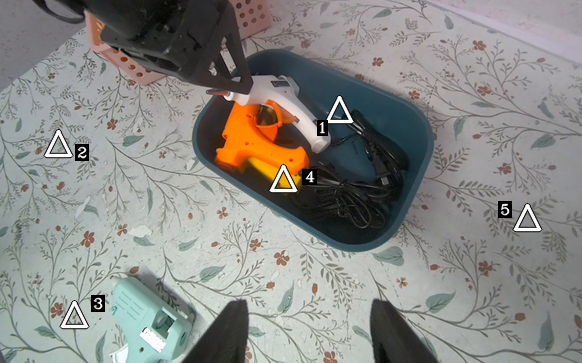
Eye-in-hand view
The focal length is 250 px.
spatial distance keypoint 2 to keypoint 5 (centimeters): 64.7
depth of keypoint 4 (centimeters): 29.8
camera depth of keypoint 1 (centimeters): 33.6
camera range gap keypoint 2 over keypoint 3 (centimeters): 9.6
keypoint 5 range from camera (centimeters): 25.6
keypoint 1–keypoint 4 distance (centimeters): 12.4
